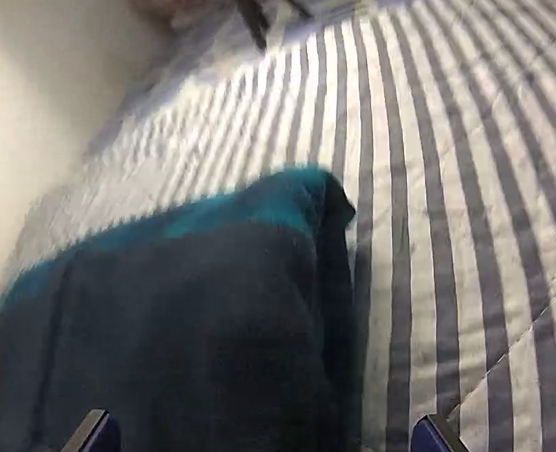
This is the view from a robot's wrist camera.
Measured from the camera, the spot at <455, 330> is 176 mm away.
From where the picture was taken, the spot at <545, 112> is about 230 mm away.
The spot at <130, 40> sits 985 mm from the camera.
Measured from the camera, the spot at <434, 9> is 395 mm away.
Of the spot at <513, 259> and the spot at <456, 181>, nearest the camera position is the spot at <513, 259>.
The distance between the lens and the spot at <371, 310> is 206 mm.
